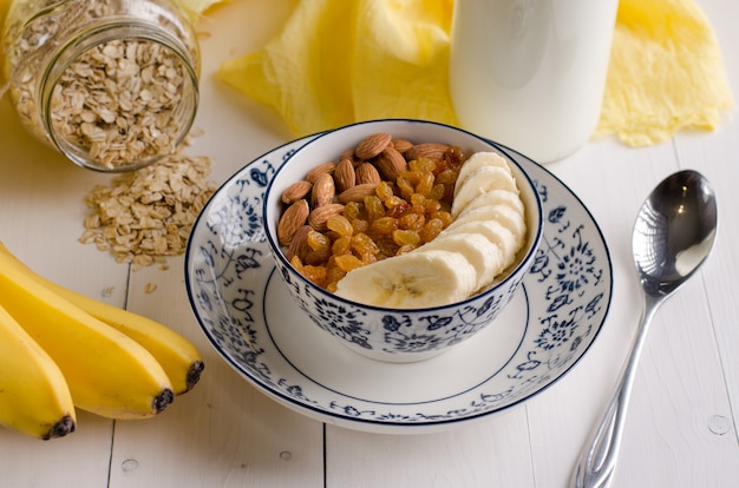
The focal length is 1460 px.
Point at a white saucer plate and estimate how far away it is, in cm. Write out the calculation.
Position in the image: (380, 386)
Edge pixels: (193, 308), (600, 329)
Apparent span = sqrt((600 - 193)^2 + (329 - 308)^2) = 408 px
Physical span ≈ 19.4 cm
Distance from the camera = focal length * physical span / apparent span = 1460 * 19.4 / 408 = 69.4 cm
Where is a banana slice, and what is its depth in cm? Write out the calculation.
Position in the image: (411, 281)
Edge pixels: (337, 288), (476, 274)
Apparent span = sqrt((476 - 337)^2 + (288 - 274)^2) = 140 px
Physical span ≈ 6.2 cm
Distance from the camera = focal length * physical span / apparent span = 1460 * 6.2 / 140 = 64.7 cm
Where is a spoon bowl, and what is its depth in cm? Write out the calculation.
Position in the image: (674, 231)
Edge pixels: (652, 294), (694, 171)
Apparent span = sqrt((694 - 652)^2 + (294 - 171)^2) = 130 px
Physical span ≈ 6.9 cm
Distance from the camera = focal length * physical span / apparent span = 1460 * 6.9 / 130 = 77.5 cm
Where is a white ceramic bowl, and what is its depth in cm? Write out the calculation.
Position in the image: (393, 322)
Edge pixels: (303, 147), (466, 338)
Apparent span = sqrt((466 - 303)^2 + (338 - 147)^2) = 251 px
Physical span ≈ 11.3 cm
Distance from the camera = focal length * physical span / apparent span = 1460 * 11.3 / 251 = 65.7 cm
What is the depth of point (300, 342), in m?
0.70
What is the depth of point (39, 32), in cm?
79.2
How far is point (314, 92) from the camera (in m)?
0.87
